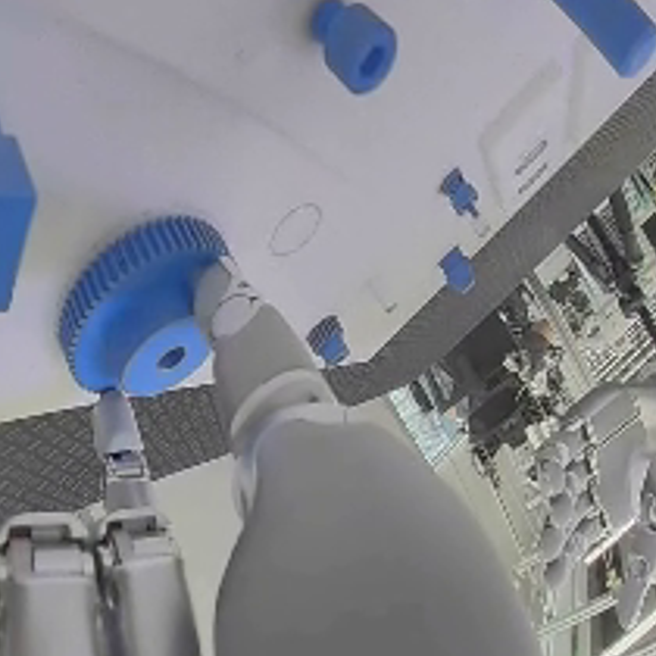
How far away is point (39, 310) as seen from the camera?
0.104m

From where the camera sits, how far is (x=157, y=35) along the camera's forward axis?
0.079 m

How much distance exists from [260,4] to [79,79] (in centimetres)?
4.2

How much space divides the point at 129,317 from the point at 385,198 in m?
0.131

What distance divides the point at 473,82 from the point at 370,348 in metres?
0.249

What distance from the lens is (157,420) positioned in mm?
223

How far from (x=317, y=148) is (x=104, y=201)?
73 mm

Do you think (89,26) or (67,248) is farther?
(67,248)

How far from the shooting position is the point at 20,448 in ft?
0.472

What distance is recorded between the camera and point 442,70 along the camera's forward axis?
15.4 cm

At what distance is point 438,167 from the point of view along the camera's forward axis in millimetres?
212

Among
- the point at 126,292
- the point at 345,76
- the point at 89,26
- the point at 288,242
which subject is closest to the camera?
the point at 89,26

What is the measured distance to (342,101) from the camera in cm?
13.5

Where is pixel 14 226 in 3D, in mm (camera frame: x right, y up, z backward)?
(-48, 16, -55)

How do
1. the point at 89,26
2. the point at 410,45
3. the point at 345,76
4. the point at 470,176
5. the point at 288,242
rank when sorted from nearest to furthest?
the point at 89,26
the point at 345,76
the point at 410,45
the point at 288,242
the point at 470,176

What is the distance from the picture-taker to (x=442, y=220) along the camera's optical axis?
0.879 ft

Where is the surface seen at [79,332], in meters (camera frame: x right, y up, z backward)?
(-0.068, 0.002, -0.105)

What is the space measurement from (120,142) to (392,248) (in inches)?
7.09

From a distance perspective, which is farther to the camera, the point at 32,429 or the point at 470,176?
the point at 470,176

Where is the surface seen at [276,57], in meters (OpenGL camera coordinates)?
(-0.010, 0.057, -0.105)

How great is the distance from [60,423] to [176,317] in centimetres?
8.7

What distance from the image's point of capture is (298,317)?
0.237m

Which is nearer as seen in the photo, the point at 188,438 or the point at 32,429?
the point at 32,429
